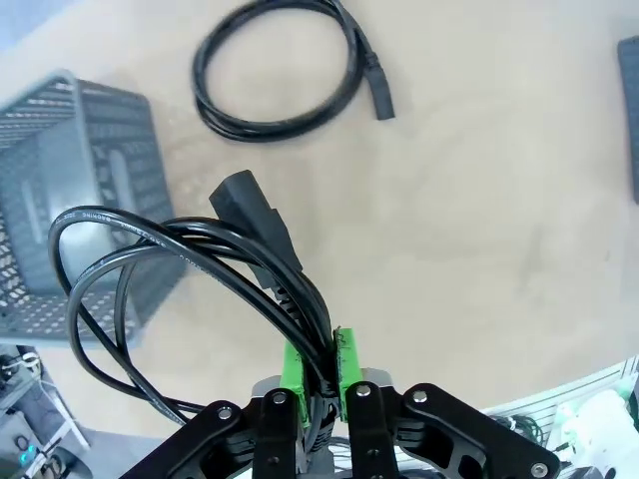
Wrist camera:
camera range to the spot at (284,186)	33.7cm.
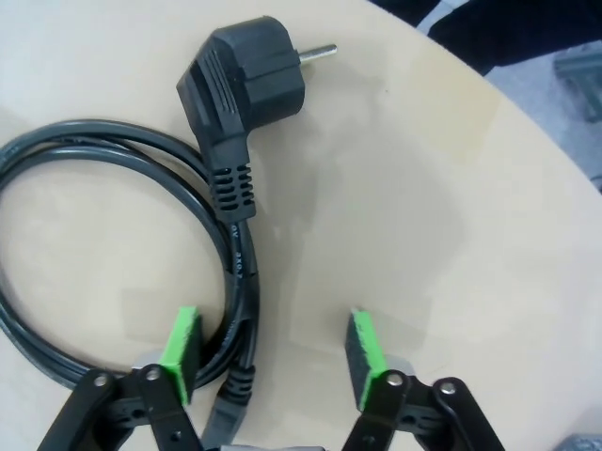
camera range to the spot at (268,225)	13.8cm.
